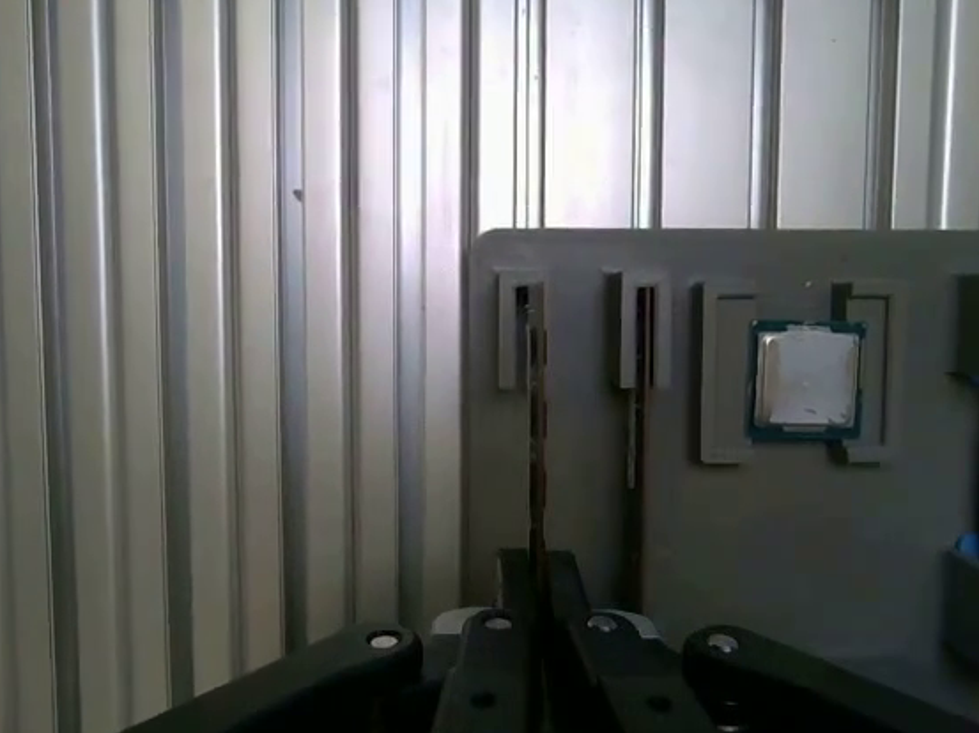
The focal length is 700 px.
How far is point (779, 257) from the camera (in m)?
0.224
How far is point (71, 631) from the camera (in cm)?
24.1
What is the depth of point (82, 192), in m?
0.230
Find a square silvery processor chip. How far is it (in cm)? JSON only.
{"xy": [808, 363], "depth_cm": 21.6}
